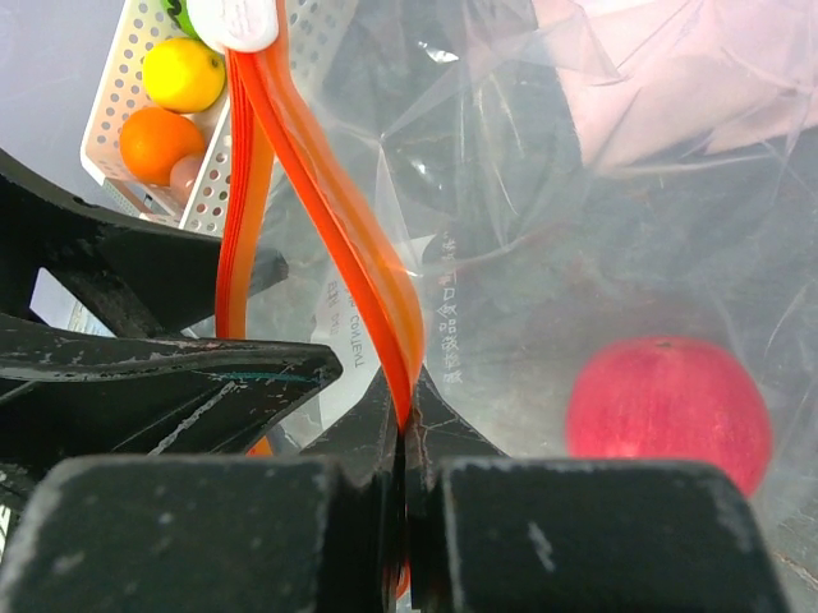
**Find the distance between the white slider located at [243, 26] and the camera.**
It's 9.0 cm away.

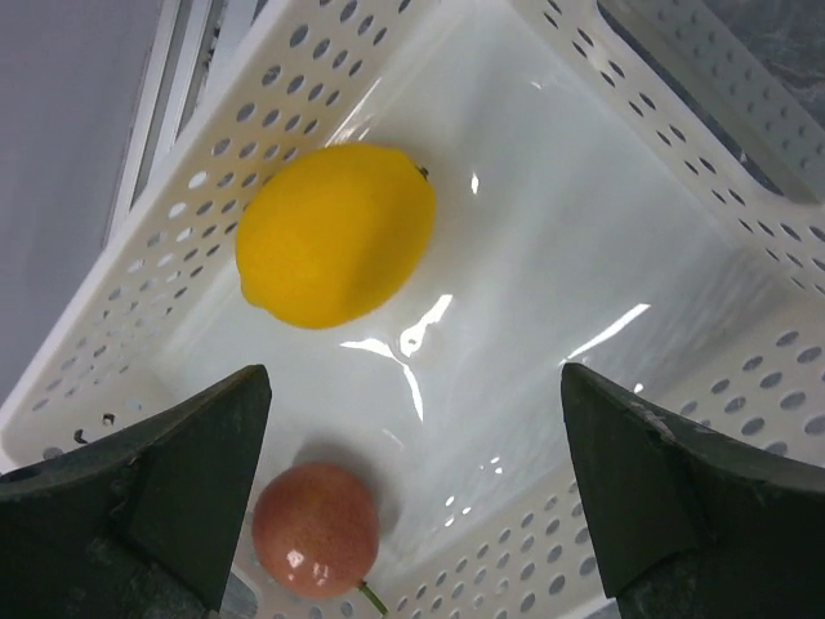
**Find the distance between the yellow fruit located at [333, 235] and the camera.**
It's 18.5 cm away.

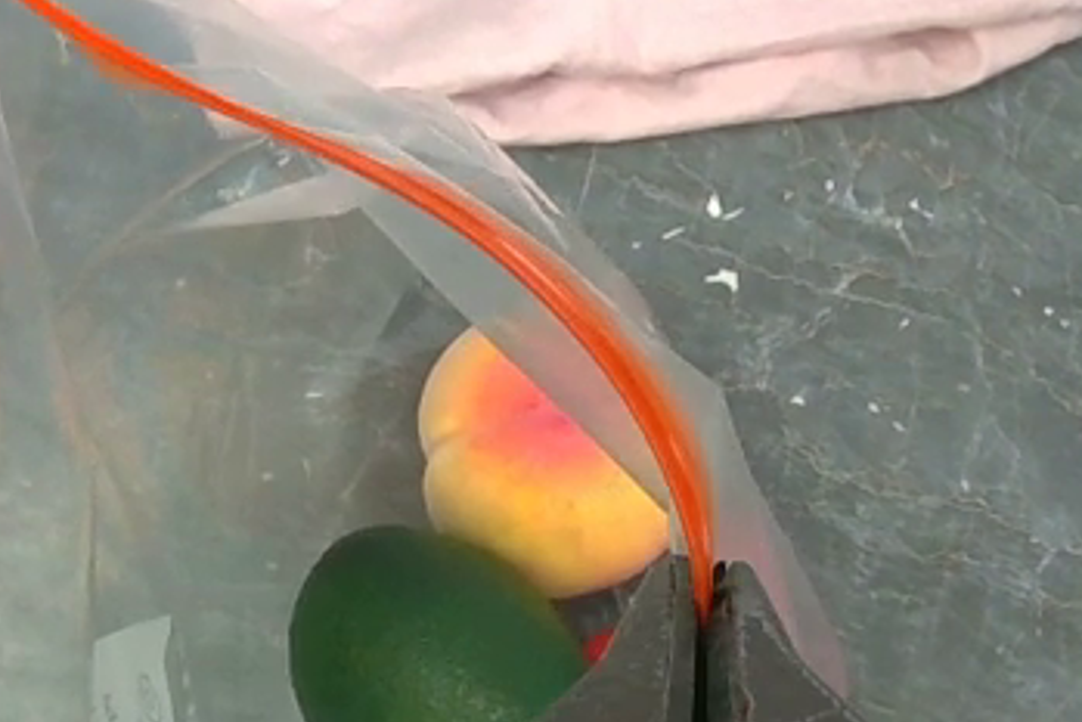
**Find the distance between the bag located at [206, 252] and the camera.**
It's 35.4 cm away.

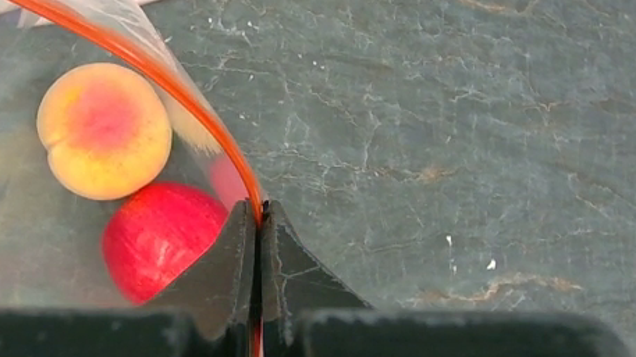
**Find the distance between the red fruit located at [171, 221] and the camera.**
It's 32.0 cm away.

